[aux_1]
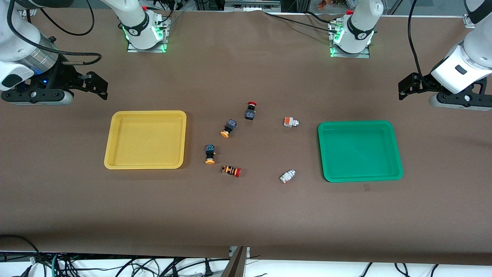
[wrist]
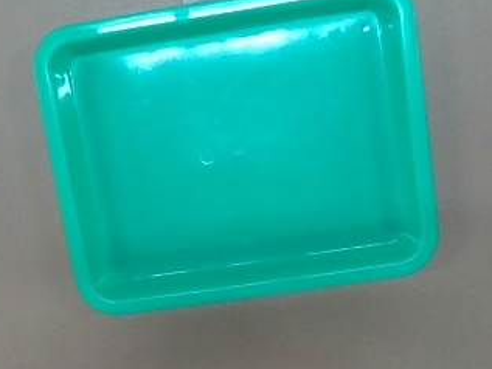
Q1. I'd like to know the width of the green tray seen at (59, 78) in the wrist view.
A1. 34.3 centimeters

